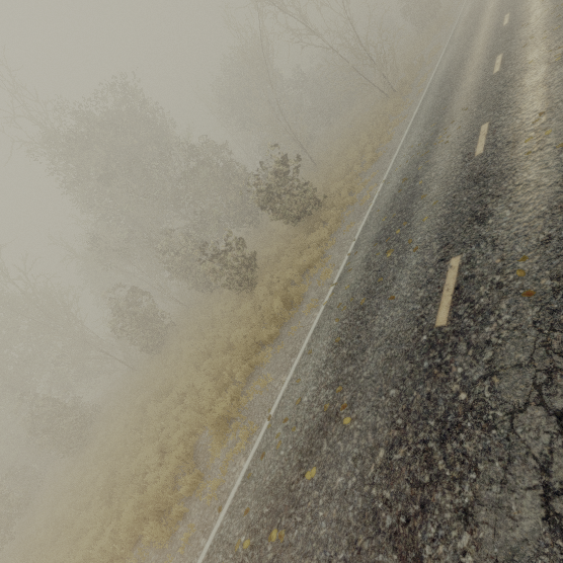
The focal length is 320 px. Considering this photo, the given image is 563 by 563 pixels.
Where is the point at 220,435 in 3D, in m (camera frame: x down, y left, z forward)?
(3.85, 1.51, 7.97)

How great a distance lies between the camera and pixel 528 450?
295cm

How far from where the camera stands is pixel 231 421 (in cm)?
828

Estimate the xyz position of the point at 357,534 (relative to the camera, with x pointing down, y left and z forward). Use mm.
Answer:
(2905, -880, 3594)

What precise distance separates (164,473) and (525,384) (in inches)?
341

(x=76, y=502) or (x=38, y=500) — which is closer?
(x=76, y=502)

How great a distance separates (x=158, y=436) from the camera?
11301mm

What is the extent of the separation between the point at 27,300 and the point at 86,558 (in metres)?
16.5

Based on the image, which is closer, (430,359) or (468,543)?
(468,543)

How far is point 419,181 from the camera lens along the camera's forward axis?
29.2ft

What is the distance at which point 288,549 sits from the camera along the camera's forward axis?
164 inches

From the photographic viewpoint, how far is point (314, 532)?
4036 mm

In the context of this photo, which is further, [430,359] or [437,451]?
[430,359]

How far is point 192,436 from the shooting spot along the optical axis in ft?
30.3

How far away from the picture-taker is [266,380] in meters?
8.37

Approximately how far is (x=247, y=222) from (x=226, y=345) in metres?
14.2

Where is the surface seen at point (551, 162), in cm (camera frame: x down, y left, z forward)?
(-201, -459, 545)

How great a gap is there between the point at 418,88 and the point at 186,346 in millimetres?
18686

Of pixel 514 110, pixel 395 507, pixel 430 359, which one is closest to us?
pixel 395 507

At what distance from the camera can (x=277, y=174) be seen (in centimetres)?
1460

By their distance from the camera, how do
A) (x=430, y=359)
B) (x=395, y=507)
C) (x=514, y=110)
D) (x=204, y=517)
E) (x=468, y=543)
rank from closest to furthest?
(x=468, y=543)
(x=395, y=507)
(x=430, y=359)
(x=204, y=517)
(x=514, y=110)

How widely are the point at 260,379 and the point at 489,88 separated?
35.2ft

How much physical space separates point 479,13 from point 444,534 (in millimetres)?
24841
